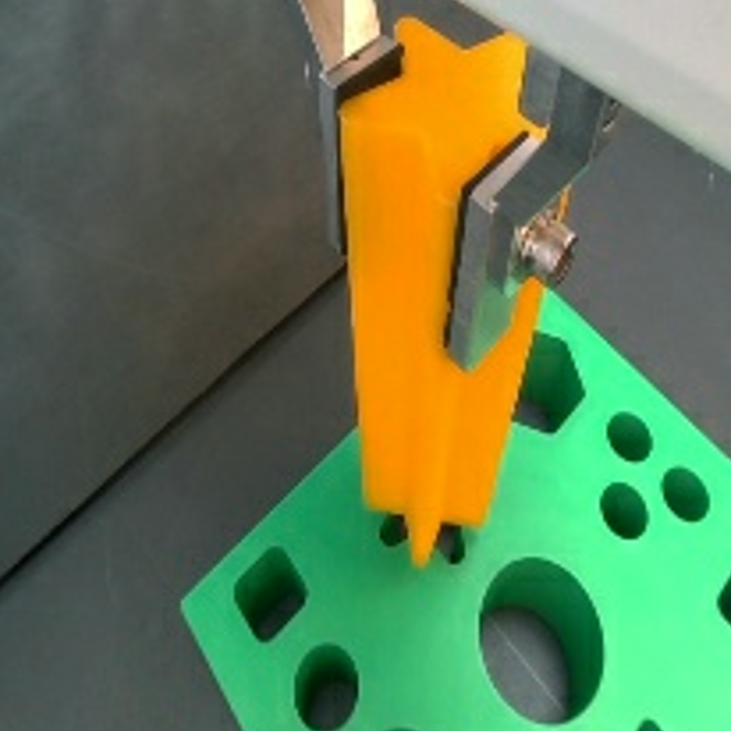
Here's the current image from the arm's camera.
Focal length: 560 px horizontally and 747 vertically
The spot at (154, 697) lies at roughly twenty-seven centimetres from the camera.
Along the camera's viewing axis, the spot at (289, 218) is thirty-seven centimetres out.
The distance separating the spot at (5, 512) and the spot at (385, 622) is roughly twenty-one centimetres.
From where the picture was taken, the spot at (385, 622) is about twenty-three centimetres away.
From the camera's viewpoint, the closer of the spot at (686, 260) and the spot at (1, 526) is the spot at (1, 526).
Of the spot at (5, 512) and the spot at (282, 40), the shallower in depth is the spot at (5, 512).
